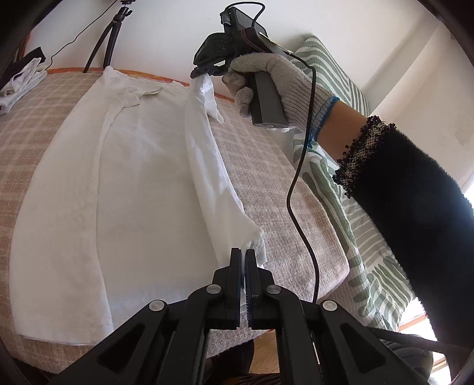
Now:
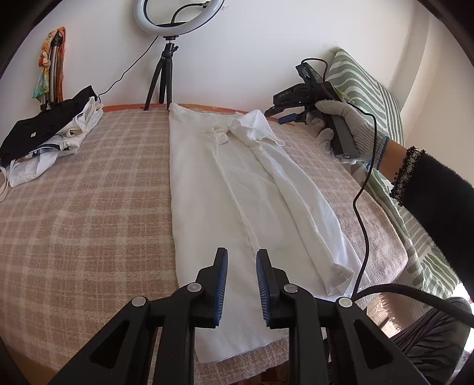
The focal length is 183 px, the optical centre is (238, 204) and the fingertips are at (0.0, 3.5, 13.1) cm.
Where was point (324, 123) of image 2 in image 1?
[245, 81]
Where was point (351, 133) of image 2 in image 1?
[278, 93]
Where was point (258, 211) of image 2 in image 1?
[118, 175]
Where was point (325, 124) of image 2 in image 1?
[246, 82]
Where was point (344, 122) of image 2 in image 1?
[270, 79]
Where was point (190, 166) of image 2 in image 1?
[76, 125]
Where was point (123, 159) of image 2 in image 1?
[33, 118]
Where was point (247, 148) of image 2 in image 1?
[155, 112]
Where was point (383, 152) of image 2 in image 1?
[326, 117]
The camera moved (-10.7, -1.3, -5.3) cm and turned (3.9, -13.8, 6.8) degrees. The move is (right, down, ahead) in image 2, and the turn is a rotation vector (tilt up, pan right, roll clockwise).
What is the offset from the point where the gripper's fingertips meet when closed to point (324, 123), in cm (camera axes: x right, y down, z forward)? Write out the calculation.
Same point in image 1: (245, 81)
Lens distortion: too large to triangulate
Depth ≈ 26.9 cm
Right of the camera ≈ 14.8 cm
Down from the camera ≈ -13.9 cm
Offset = (right, down, depth) - fingertips = (14.8, -13.9, 26.9) - (0.0, 3.5, 13.1) = (14.8, -17.4, 13.8) cm
Between the fingers? no
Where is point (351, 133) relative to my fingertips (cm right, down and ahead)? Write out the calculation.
Same point in image 1: (278, 93)
Lens distortion: too large to triangulate
Depth ≈ 23.8 cm
Right of the camera ≈ 18.2 cm
Down from the camera ≈ -11.4 cm
Offset = (right, down, depth) - fingertips = (18.2, -11.4, 23.8) - (0.0, 3.5, 13.1) = (18.2, -14.9, 10.7) cm
Between the fingers? no
